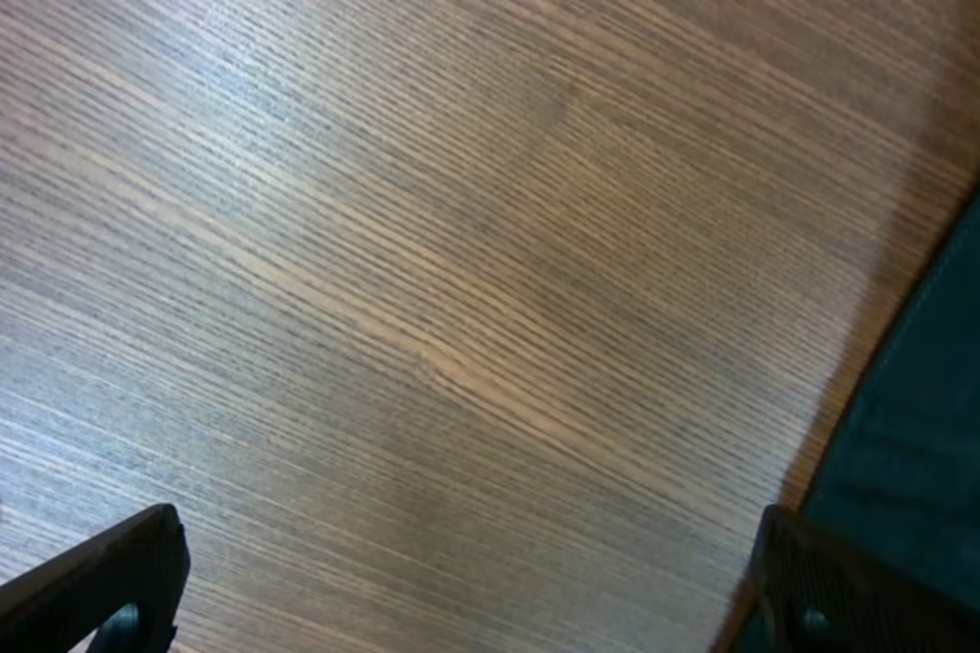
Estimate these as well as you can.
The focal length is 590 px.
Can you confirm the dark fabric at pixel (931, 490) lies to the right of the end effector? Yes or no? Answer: Yes
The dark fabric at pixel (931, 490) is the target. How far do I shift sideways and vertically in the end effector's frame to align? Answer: Right: 16.1 centimeters; down: 6.9 centimeters
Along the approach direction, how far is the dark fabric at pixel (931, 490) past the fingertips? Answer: 8.8 centimeters
